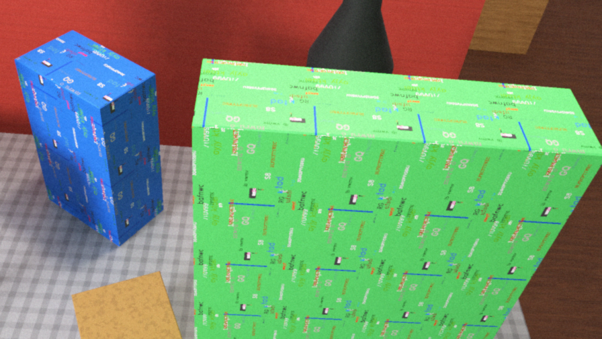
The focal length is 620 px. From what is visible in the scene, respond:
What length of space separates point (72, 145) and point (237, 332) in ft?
0.794

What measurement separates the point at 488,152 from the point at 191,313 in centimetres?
34.8

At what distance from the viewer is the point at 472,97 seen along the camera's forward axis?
32.4cm

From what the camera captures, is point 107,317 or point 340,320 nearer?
point 340,320

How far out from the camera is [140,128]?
0.539 m

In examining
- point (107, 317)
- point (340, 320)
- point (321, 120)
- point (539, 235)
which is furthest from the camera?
point (107, 317)

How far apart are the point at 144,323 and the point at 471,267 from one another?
252 mm

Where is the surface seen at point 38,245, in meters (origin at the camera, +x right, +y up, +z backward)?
(-0.250, -0.073, -0.591)

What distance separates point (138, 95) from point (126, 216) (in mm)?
129

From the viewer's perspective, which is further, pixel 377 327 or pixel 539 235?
pixel 377 327

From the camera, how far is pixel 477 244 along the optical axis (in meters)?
0.348

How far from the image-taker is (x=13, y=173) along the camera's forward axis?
0.653 metres

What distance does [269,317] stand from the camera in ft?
1.300

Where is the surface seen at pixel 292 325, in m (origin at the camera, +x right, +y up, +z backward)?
(-0.005, -0.101, -0.403)

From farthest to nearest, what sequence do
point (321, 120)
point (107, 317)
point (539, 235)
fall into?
1. point (107, 317)
2. point (539, 235)
3. point (321, 120)

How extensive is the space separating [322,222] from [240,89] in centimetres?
8.4

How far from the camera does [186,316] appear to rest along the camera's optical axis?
21.85 inches

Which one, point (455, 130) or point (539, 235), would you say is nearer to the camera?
point (455, 130)

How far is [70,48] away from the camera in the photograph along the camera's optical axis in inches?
21.00

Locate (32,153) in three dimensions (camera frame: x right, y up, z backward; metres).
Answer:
(-0.293, 0.018, -0.677)

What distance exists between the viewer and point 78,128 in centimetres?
51.8

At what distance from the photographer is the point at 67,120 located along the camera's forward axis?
521 millimetres

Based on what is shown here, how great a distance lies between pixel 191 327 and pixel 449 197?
0.311 meters
